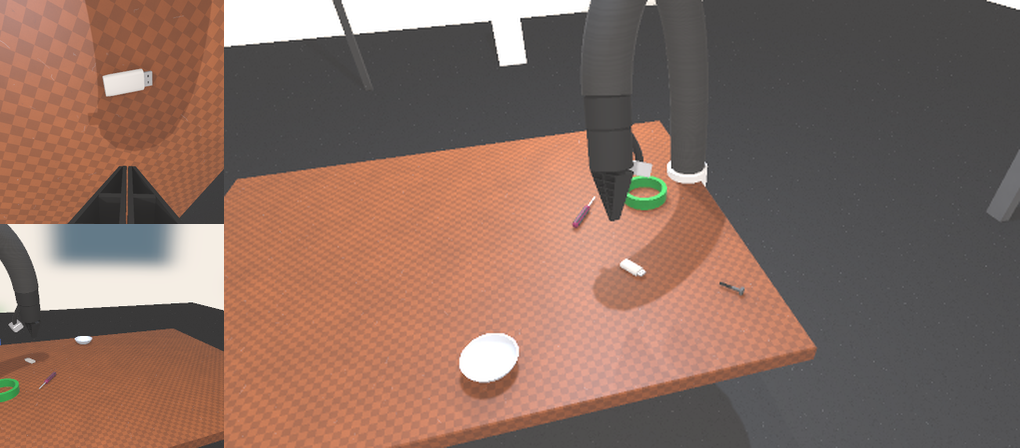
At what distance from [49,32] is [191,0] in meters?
0.12

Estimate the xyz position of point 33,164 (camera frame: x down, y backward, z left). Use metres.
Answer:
(0.058, -0.189, 0.085)

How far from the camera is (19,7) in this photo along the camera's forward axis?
12.4 cm

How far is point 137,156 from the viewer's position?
21.4cm

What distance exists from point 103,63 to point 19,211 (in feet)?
0.70

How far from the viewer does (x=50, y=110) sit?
16.4 cm

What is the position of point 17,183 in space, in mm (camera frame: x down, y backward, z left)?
(81, -196, 107)

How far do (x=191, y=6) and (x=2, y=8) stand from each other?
5.79 inches

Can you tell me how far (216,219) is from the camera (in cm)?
200.4

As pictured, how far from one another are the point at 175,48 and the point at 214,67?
5.5 centimetres

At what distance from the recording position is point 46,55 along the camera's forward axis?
14.1 centimetres

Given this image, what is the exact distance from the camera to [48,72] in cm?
14.8

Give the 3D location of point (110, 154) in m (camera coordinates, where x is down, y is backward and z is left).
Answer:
(0.052, -0.204, 0.001)

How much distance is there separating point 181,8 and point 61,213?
0.927 feet

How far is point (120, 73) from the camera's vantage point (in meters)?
0.15

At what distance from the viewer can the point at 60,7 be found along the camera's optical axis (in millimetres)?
128

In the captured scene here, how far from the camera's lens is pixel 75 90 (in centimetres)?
15.9
